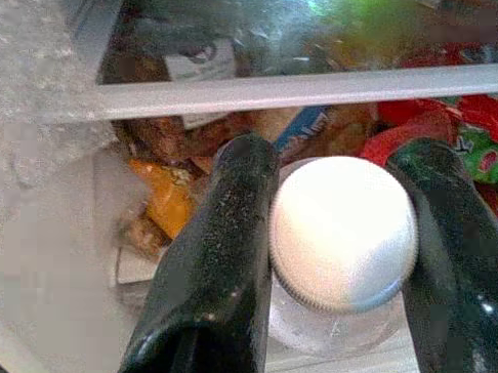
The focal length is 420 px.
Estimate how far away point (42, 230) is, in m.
0.269
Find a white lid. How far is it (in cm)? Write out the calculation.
Pixel: (343, 230)
Opposite edges: (343, 157), (343, 312)
Apparent span = 312 − 157 = 155 px
Physical span ≈ 2.9 cm
Distance from the camera = focal length × physical span / apparent span = 420 × 2.9 / 155 = 7.9 cm
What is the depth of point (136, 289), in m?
0.411
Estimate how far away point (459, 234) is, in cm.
6.5
